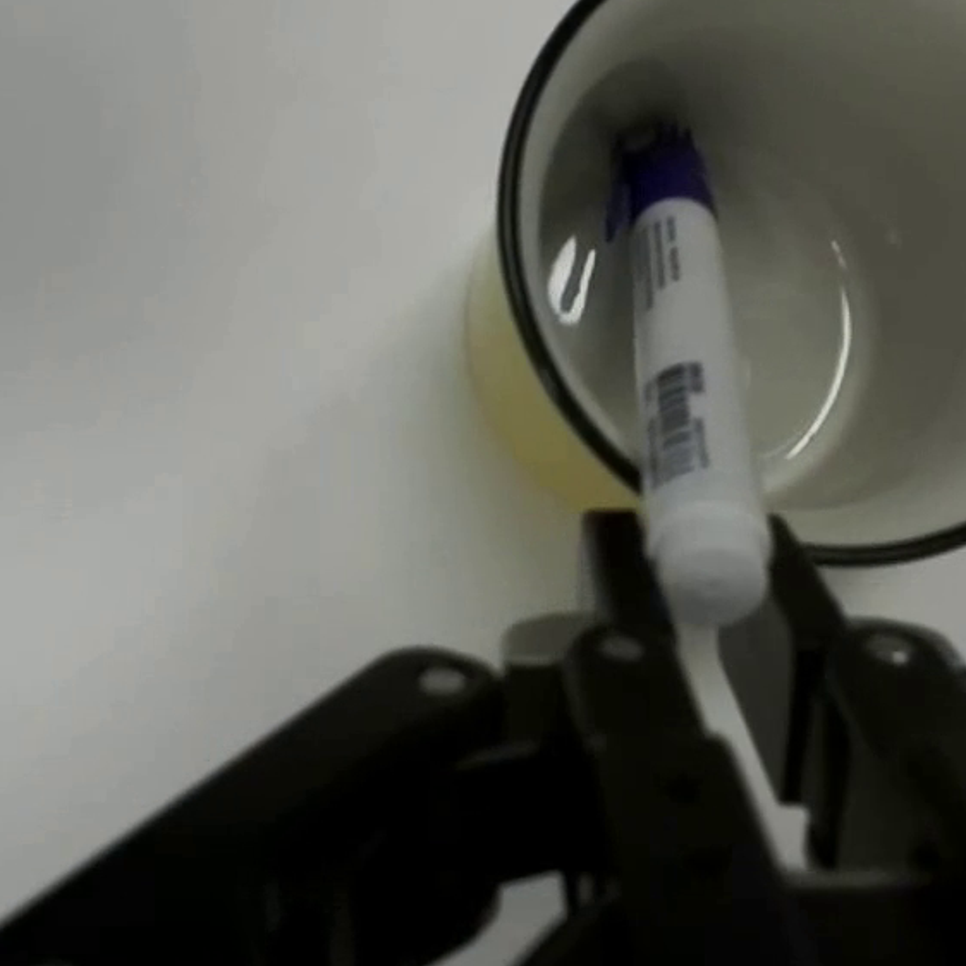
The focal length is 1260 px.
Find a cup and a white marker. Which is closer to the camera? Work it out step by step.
Cup: at (942, 172), depth ≈ 21.8 cm
White marker: at (698, 459), depth ≈ 15.6 cm
Comparison: 15.6 < 21.8
Closer to the camera: white marker
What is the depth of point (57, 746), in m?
0.242
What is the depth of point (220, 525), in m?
0.249
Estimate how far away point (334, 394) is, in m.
0.254
